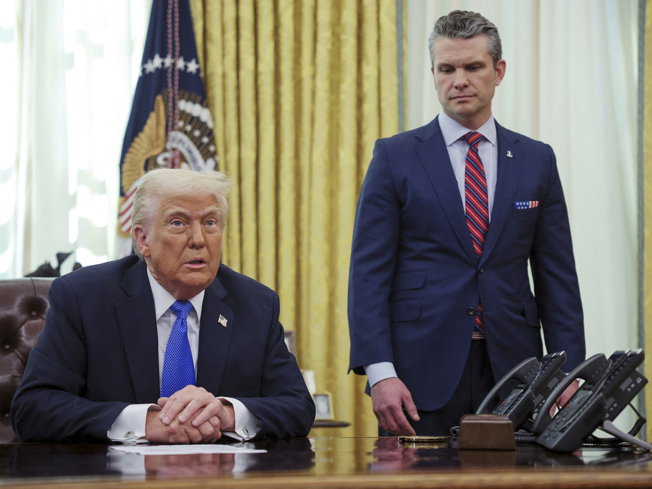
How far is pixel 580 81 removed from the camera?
3922 mm

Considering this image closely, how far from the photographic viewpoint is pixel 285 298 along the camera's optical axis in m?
3.57

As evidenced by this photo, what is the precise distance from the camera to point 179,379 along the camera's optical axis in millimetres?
1592

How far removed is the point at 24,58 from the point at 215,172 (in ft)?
7.65

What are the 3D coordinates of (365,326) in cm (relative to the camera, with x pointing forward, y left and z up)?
(196, -11, -23)

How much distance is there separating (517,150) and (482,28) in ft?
1.22

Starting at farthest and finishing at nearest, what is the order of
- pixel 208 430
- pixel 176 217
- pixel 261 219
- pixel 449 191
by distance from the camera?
pixel 261 219 > pixel 449 191 > pixel 176 217 > pixel 208 430

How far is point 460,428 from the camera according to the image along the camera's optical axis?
3.59ft

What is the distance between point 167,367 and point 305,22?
2520mm

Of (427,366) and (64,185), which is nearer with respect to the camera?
(427,366)

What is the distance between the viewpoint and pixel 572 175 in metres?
3.86

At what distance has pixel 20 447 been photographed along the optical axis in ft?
4.03

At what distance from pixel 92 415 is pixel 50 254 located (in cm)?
237

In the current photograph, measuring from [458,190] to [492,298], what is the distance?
12.4 inches

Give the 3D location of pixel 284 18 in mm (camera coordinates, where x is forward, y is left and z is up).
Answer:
(3642, 215, 1158)

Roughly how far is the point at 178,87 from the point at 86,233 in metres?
0.87

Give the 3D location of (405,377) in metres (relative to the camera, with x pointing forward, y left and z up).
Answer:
(1.98, -0.22, -0.37)

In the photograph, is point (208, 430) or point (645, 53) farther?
point (645, 53)

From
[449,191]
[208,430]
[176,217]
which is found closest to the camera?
[208,430]

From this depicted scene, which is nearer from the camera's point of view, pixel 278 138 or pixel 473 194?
pixel 473 194

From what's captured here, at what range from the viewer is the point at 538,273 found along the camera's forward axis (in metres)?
2.12

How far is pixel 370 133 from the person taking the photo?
366 cm

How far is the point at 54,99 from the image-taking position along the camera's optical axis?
363 centimetres
